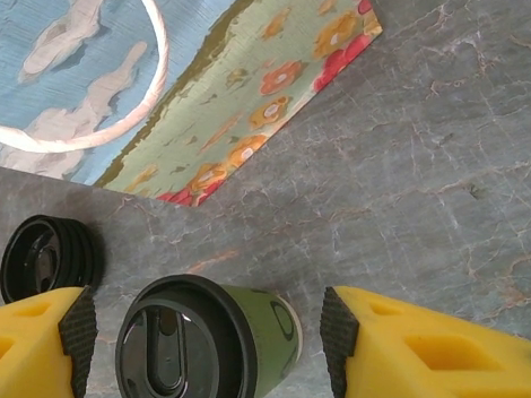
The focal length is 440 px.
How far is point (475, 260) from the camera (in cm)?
26.8
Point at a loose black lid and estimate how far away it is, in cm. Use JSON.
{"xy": [49, 260], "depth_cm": 41.5}
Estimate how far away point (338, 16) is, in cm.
28.8
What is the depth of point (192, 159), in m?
0.33
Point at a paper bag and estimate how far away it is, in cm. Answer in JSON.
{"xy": [123, 19], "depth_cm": 20.0}
